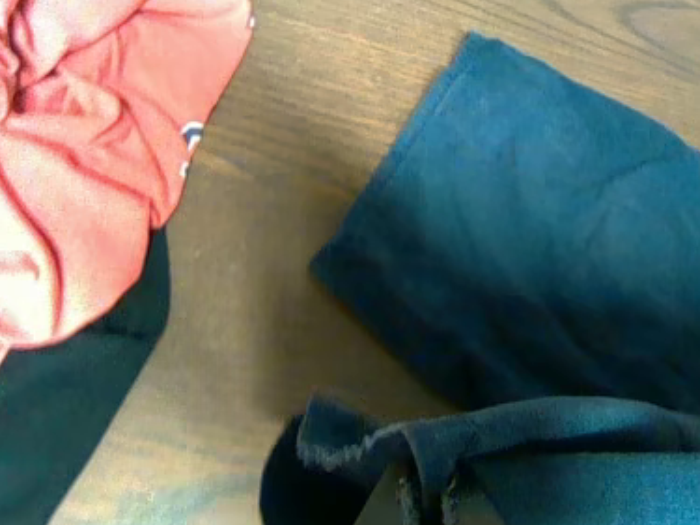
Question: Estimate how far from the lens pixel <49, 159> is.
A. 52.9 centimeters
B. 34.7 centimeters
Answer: B.

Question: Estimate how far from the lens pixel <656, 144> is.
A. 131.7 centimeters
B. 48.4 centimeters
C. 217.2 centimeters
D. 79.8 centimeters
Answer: B.

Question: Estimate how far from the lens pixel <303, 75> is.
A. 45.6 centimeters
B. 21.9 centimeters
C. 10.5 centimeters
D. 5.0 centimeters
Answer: A.

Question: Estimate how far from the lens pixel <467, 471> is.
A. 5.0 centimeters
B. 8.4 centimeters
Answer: B.

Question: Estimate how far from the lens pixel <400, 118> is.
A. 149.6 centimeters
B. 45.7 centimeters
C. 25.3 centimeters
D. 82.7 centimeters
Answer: B.

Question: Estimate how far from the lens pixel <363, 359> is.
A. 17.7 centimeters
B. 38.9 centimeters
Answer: B.

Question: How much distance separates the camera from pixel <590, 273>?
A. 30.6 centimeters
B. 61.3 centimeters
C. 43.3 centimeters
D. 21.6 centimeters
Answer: C.

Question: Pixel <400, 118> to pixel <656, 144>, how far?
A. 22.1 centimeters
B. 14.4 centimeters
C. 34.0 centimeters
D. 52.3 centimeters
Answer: A.

